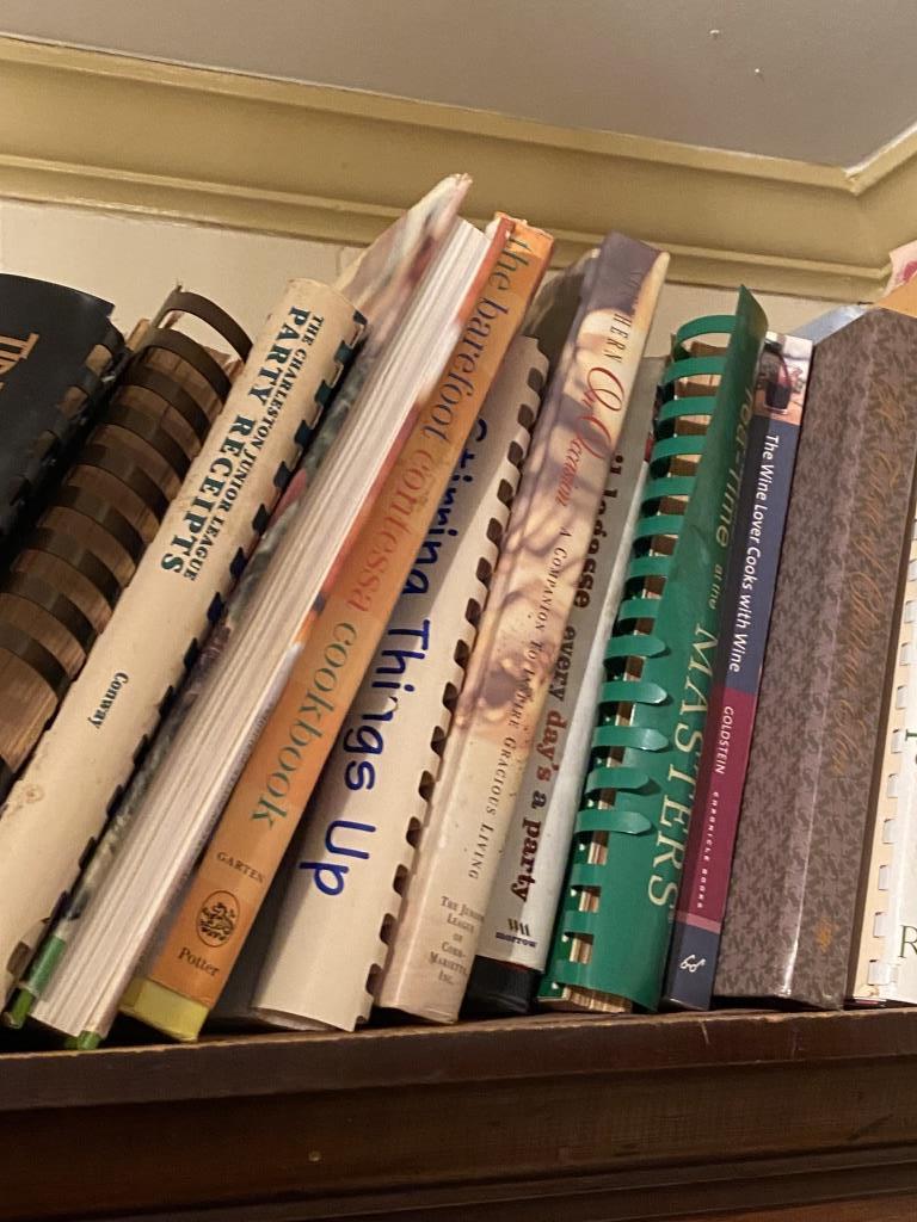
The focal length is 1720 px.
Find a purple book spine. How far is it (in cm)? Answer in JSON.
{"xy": [736, 671], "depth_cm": 56.0}
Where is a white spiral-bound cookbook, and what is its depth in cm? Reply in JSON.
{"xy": [393, 739], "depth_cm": 51.1}
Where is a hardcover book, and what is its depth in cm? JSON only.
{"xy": [343, 627], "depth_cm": 51.1}
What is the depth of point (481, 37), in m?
0.71
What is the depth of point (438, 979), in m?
0.49
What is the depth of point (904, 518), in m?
0.57
